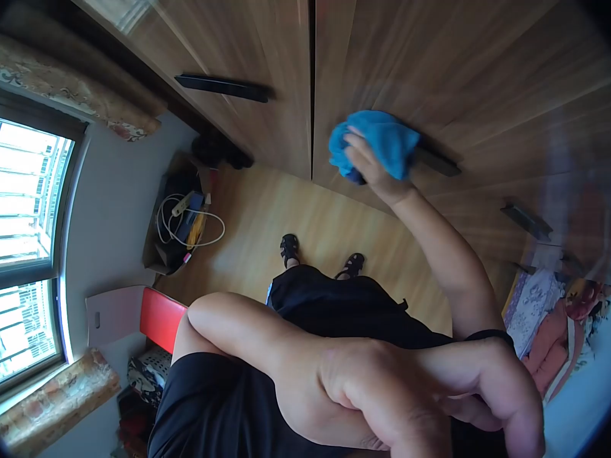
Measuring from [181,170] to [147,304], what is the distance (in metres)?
0.82

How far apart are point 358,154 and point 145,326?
58.82 inches

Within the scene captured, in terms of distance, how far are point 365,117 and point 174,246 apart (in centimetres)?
126.8

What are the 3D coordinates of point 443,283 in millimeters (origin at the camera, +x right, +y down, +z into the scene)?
(248, 97, 364)

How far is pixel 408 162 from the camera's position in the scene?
354 mm

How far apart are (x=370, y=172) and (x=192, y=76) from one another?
0.42 meters

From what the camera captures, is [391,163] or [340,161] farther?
[340,161]

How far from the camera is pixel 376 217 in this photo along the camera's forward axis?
1507 mm

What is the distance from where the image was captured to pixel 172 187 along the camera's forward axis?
1180 millimetres

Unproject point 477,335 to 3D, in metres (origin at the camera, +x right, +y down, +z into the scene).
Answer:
(0.249, 0.153, 0.245)

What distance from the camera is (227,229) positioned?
151.1 centimetres

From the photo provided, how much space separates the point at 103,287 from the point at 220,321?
1084 millimetres

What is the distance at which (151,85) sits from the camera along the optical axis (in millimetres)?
806

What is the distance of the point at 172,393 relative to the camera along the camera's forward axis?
0.580 ft

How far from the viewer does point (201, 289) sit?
1528 millimetres

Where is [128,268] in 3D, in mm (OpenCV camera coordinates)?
(-974, 219, 1017)

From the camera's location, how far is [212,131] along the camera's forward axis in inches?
53.13

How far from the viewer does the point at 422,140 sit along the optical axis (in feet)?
1.16

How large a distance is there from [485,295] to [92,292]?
137.7cm
